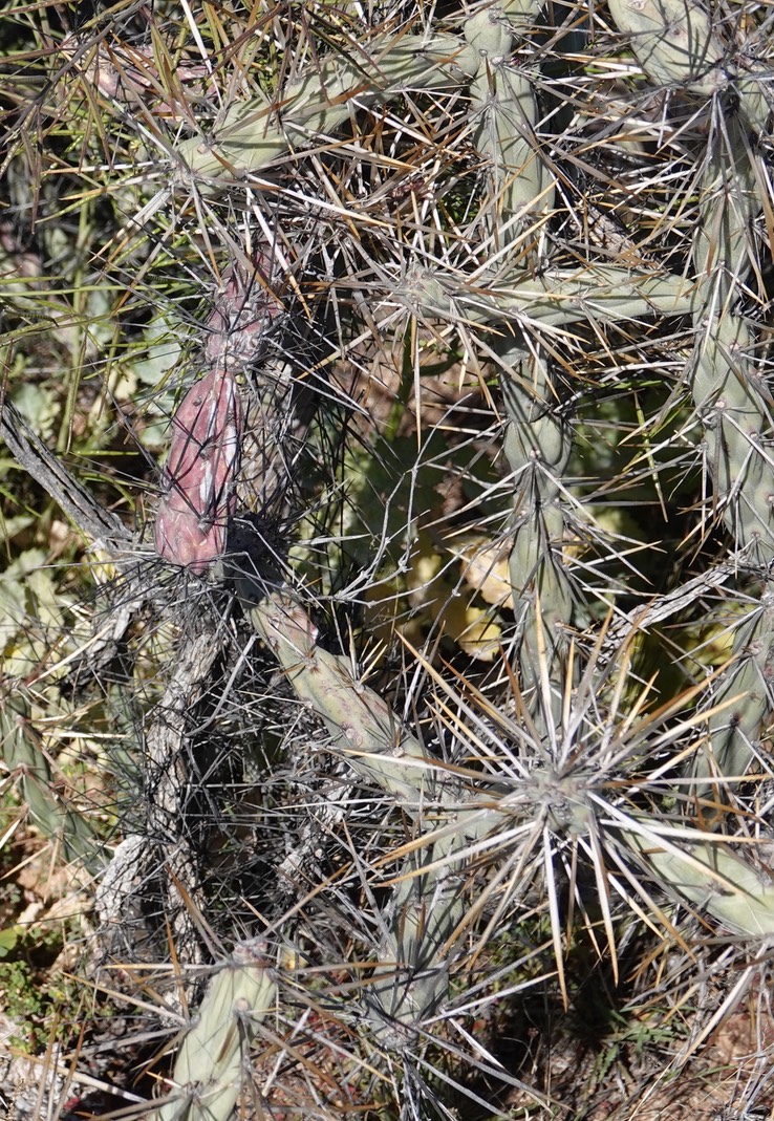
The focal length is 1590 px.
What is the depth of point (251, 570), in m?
0.49
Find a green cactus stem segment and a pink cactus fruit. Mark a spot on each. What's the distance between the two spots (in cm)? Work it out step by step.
Green cactus stem segment: at (325, 102), depth ≈ 43.1 cm
Pink cactus fruit: at (200, 472), depth ≈ 45.6 cm
Difference across the image ≈ 10.6 cm
Depth difference = 45.6 - 43.1 = 2.5 cm
Total distance = sqrt(difference across the image^2 + depth difference^2) = sqrt(10.6^2 + 2.5^2) = 10.9 cm
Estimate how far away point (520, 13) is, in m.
0.44
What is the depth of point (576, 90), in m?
0.46
